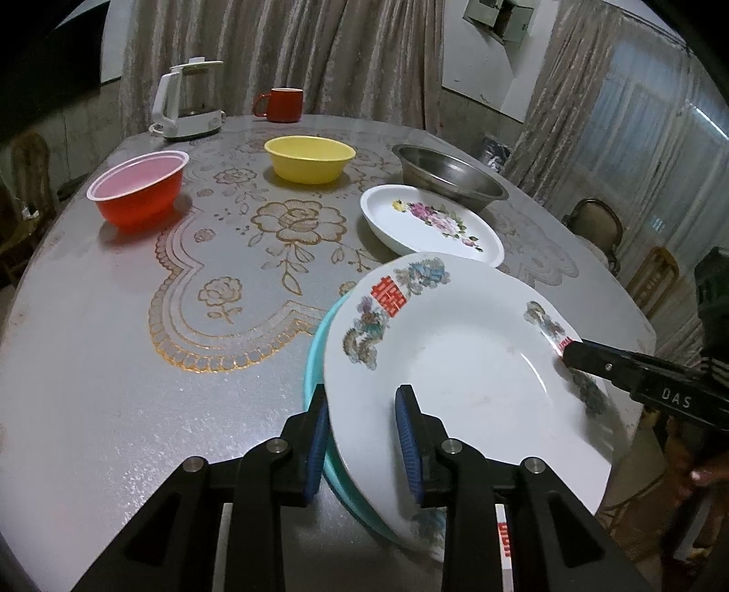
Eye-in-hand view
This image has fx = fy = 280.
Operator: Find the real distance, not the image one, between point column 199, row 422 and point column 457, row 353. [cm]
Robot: approx. 16 cm
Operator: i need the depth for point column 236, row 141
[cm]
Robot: approx. 40 cm
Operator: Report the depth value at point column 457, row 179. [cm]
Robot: approx. 40 cm
